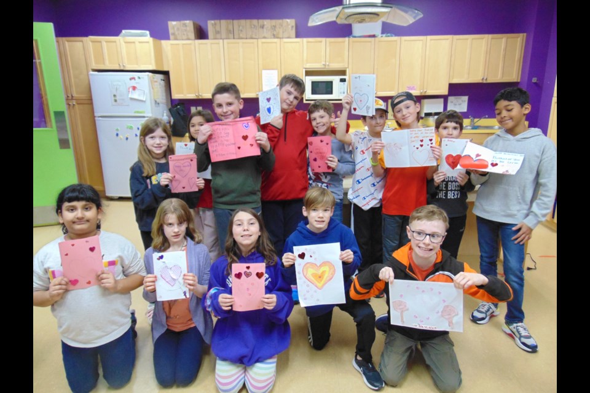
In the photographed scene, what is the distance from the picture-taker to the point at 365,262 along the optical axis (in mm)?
2549

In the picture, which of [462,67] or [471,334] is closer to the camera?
[471,334]

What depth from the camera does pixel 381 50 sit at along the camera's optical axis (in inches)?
191

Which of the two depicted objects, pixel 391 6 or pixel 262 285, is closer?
pixel 262 285

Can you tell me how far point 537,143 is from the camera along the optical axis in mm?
1886

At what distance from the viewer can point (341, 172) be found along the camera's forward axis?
230 centimetres

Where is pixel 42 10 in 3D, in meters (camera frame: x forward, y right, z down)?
(4.92, -3.61, -2.66)

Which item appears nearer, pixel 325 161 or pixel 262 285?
pixel 262 285

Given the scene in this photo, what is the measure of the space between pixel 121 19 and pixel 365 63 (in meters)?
3.68

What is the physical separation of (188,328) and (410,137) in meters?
1.65

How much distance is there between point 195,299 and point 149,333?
0.64 m

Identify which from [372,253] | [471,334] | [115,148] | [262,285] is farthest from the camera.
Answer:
[115,148]

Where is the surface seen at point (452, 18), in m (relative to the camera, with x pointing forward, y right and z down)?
(5.00, 2.30, -2.60)

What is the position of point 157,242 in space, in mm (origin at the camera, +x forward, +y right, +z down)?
(1793, -717, 239)

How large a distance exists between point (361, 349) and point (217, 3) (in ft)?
16.7

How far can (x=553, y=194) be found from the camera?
6.11 feet

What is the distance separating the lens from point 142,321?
7.51 ft

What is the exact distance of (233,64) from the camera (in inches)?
195

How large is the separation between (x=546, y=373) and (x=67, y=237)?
2.52m

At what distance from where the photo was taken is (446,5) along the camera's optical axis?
4.96m

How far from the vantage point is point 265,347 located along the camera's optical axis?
5.64ft

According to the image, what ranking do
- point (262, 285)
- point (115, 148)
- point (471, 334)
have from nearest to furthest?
point (262, 285) < point (471, 334) < point (115, 148)

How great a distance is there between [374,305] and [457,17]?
15.1 ft
